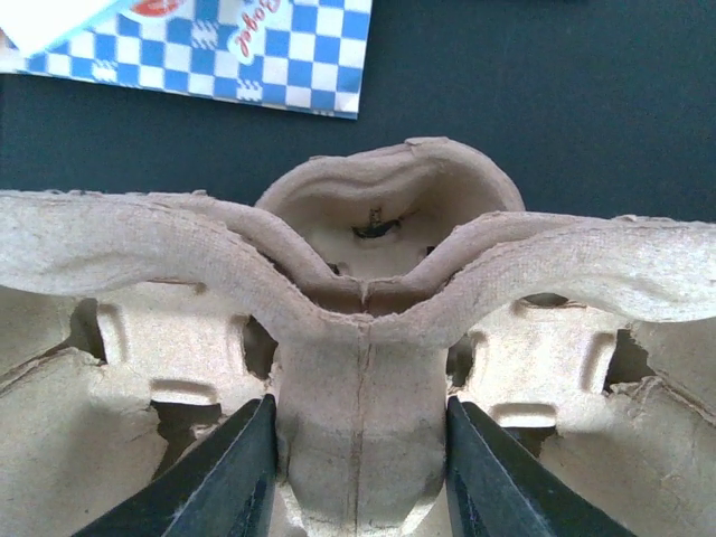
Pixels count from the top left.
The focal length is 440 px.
- pixel (498, 236) distance to camera: 86 millimeters.
- closest between pixel (356, 493) and pixel (441, 85): Pixel (356, 493).
- lens-to-pixel (527, 219) distance: 87 millimeters.
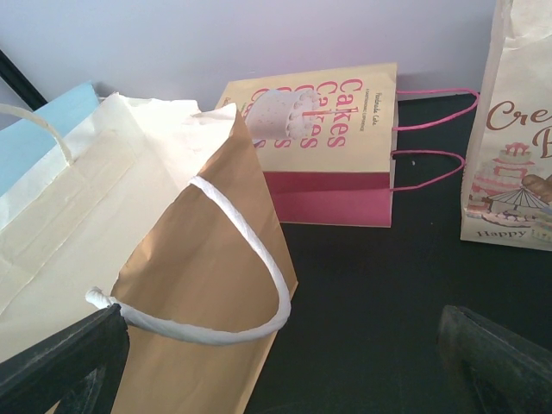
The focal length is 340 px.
- pixel (182, 182) distance to camera: 332 millimeters.
- closest between pixel (87, 156) and pixel (158, 228): Pixel (158, 228).
- lens-to-pixel (234, 92) distance: 547 millimeters.
